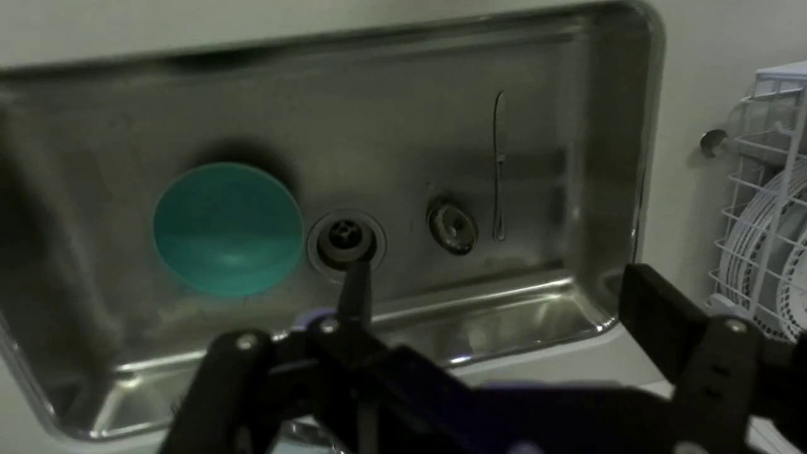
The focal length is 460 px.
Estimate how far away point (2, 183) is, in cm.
51.4
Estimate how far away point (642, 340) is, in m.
0.15
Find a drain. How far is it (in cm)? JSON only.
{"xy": [345, 235], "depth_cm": 66.1}
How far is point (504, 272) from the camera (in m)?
0.73
